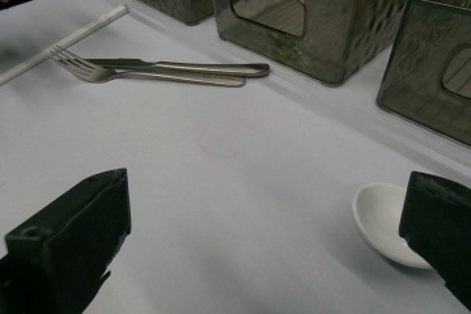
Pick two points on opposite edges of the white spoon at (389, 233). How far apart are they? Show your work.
Real span ≈ 3.9 cm
Edge pixels: (372, 183), (399, 262)
Span in the image = √((399 - 372)² + (262 - 183)²) = 83 px
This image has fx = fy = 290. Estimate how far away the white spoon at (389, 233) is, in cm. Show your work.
Depth = focal length · real span / span in the image = 290 · 3.9 / 83 = 13.6 cm
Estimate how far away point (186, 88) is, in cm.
25.0
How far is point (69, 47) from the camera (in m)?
0.331
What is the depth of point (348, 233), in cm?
15.0
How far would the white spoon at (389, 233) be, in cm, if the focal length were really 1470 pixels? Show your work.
Depth = focal length · real span / span in the image = 1470 · 3.9 / 83 = 69.1 cm
